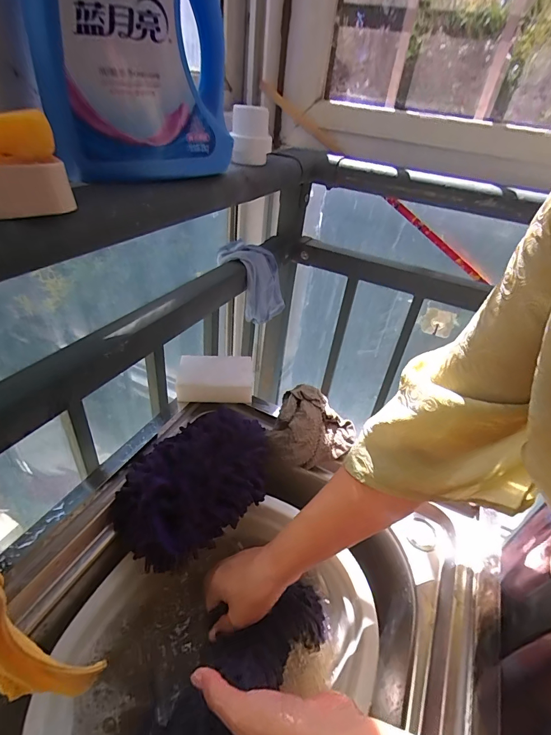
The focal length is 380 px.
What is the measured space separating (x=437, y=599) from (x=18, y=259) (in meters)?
0.474

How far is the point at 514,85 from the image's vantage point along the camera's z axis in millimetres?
553

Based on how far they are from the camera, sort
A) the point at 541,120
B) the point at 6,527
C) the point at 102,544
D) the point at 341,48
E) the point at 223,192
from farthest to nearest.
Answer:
1. the point at 6,527
2. the point at 341,48
3. the point at 541,120
4. the point at 223,192
5. the point at 102,544

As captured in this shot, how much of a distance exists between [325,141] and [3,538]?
1.144 metres

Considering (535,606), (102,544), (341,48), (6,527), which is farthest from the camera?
(6,527)

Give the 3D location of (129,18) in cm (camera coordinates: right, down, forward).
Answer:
(-11.7, -27.9, 30.0)

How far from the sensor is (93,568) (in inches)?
15.03

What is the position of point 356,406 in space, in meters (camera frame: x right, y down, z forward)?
(0.228, 0.110, 1.057)

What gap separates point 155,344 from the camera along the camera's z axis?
0.458 meters

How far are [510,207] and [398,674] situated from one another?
0.585m

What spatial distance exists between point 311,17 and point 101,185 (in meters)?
0.531

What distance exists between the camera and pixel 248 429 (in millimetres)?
472

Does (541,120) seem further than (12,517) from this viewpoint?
No

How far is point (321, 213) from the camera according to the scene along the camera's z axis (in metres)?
0.830

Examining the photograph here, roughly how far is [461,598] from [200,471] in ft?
0.952

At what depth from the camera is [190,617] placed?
40.7cm

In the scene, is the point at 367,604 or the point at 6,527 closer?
the point at 367,604

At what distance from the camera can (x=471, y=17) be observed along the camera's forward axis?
1.758 ft

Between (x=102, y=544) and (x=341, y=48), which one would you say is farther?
(x=341, y=48)

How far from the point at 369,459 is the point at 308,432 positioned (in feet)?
0.467

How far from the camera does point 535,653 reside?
285 mm

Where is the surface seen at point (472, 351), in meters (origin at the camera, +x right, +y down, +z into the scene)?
(0.143, -0.012, 0.272)

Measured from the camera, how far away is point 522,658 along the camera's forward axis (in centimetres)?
29.4
